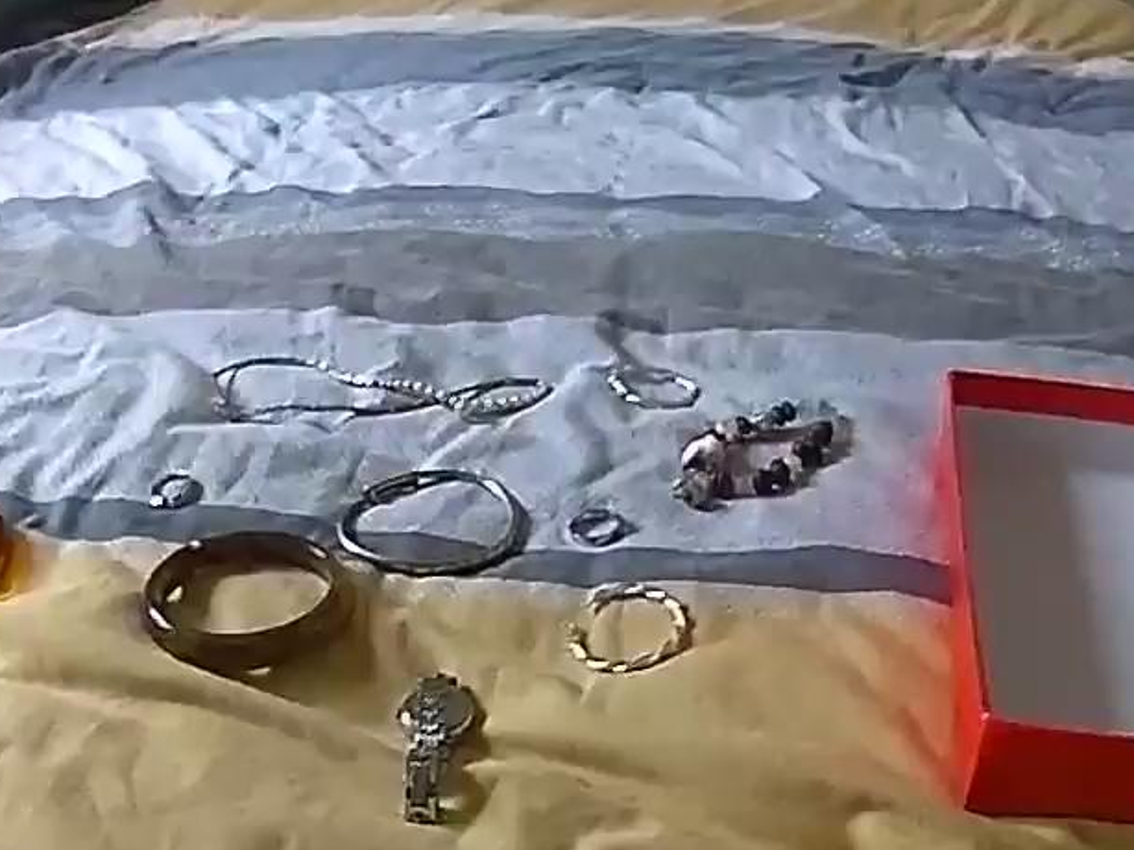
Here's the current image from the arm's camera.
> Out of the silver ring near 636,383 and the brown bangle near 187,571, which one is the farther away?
The silver ring
